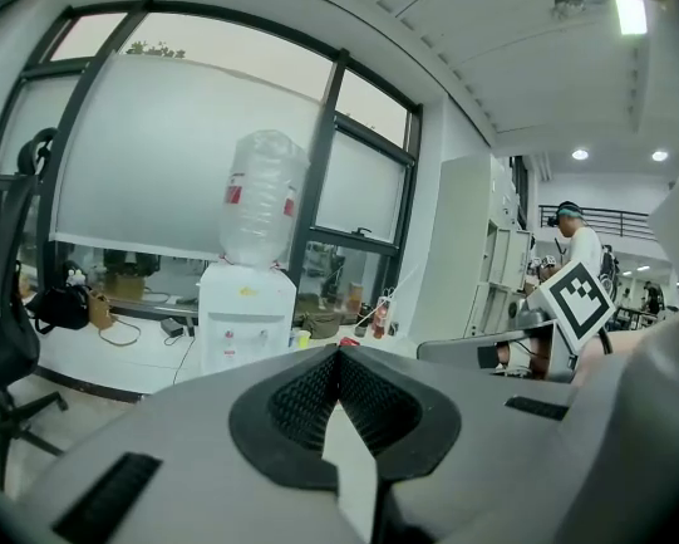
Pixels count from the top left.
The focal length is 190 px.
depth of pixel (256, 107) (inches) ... 33.2
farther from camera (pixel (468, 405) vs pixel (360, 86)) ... pixel (360, 86)
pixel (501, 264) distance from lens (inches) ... 44.7
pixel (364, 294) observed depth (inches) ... 67.2
